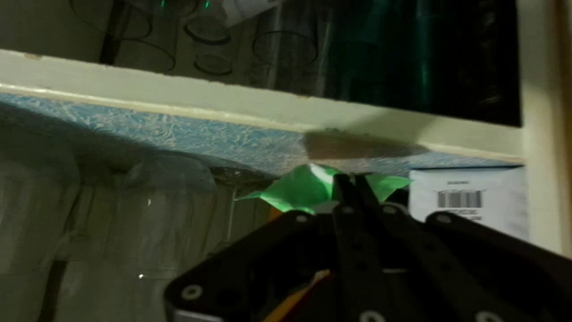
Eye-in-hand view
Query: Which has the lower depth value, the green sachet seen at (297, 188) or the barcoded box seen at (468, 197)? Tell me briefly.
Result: The green sachet is closest.
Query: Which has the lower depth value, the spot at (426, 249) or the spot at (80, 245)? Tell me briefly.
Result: The spot at (426, 249) is closest.
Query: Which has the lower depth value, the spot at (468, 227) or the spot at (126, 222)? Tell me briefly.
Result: The spot at (468, 227) is closest.
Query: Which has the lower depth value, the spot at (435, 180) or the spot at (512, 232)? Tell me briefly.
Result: The spot at (512, 232) is closest.
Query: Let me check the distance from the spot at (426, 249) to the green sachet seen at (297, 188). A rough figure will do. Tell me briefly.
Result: Around 95 millimetres, point to point.
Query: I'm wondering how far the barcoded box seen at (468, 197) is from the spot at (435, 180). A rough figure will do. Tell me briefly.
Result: It comes to 28 millimetres.
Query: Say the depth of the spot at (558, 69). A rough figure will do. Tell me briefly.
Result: 244 millimetres from the camera.
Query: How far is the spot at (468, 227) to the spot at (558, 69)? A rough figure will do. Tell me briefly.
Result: I'd say 210 millimetres.
